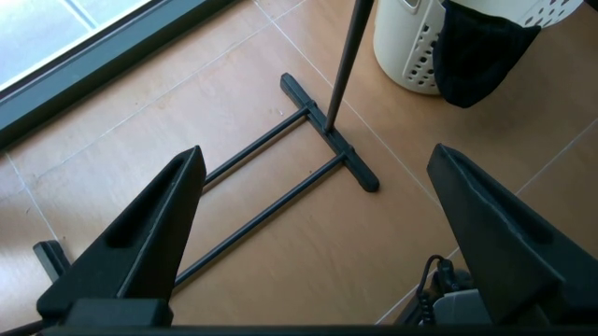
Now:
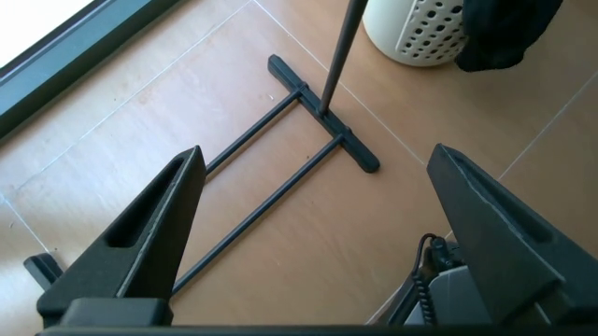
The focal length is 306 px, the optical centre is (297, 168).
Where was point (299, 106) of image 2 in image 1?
[306, 123]
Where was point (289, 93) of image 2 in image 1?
[297, 110]
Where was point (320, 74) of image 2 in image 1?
[328, 94]
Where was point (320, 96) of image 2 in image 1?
[325, 113]
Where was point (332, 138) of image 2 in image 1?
[335, 155]
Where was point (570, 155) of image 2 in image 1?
[572, 191]
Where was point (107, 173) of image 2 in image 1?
[121, 170]
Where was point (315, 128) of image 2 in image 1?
[320, 144]
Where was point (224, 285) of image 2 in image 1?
[217, 288]
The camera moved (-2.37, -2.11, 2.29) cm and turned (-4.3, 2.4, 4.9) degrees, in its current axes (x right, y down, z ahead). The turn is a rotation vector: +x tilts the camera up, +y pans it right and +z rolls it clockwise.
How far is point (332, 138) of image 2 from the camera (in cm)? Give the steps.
Same point in image 1: (335, 155)
Lens distortion: small
Corrected for the turn = (335, 155) rotated by (4.3, -2.4, -4.9) degrees = (320, 129)
Disparity in x = 320 - 332 = -12 px
Pixels from centre = 320 - 297 = 23 px
Depth = (focal length * move right - pixels from centre * move ahead) / disparity = (306 * (-2.37) - 23 * 2.29) / (-12) = (-725.22 - 52.67) / (-12) = -777.89 / (-12) = 64.8 cm
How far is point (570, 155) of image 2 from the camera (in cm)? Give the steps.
Same point in image 1: (572, 191)
Lens distortion: small
Corrected for the turn = (572, 191) rotated by (4.3, -2.4, -4.9) degrees = (550, 145)
Disparity in x = 550 - 570 = -20 px
Pixels from centre = 550 - 297 = 253 px
Depth = (focal length * move right - pixels from centre * move ahead) / disparity = (306 * (-2.37) - 253 * 2.29) / (-20) = (-725.22 - 579.37) / (-20) = -1304.59 / (-20) = 65.2 cm
